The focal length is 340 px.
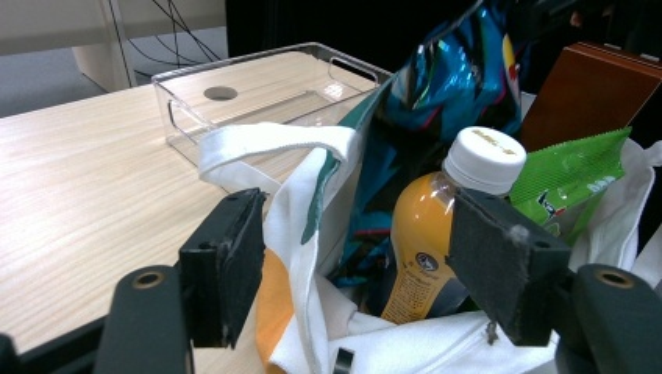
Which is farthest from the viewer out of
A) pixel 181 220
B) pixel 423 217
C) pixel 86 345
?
pixel 181 220

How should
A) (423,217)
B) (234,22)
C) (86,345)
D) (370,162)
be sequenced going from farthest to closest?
(234,22), (370,162), (423,217), (86,345)

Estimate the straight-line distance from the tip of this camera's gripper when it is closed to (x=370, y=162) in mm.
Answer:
100

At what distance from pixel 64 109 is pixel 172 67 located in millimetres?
1827

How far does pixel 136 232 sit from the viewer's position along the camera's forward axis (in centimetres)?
29.1

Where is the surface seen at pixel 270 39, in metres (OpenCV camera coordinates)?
(-0.255, -0.629, 1.437)

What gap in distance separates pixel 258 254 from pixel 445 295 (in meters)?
0.12

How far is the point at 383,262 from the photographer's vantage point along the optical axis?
0.729ft

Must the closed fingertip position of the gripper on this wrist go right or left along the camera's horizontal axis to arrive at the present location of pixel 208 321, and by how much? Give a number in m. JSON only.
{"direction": "left", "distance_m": 0.036}

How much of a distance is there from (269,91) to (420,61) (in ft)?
1.32

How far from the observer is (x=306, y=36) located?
4.580 ft

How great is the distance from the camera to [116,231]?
28.9 centimetres

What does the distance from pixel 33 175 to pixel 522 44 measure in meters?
0.44

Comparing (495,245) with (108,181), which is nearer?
(495,245)

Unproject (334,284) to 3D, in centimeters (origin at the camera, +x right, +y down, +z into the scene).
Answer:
(0.3, 6.9, 24.1)

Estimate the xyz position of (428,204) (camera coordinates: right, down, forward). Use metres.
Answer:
(0.047, 0.009, 0.164)

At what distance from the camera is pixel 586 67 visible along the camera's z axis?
7.92 inches

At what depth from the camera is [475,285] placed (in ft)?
0.28

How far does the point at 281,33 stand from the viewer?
141.9 cm

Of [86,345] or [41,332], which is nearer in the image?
[86,345]

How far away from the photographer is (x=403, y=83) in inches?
7.16

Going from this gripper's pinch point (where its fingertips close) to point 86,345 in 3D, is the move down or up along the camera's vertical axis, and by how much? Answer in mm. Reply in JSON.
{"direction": "down", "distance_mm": 22}

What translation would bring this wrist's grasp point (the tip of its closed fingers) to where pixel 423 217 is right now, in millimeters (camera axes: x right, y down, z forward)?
(35, 7, 50)

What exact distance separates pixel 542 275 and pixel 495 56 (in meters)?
0.16

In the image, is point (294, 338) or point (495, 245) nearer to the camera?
point (495, 245)

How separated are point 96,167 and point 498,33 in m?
0.38

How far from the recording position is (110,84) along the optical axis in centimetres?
166.0
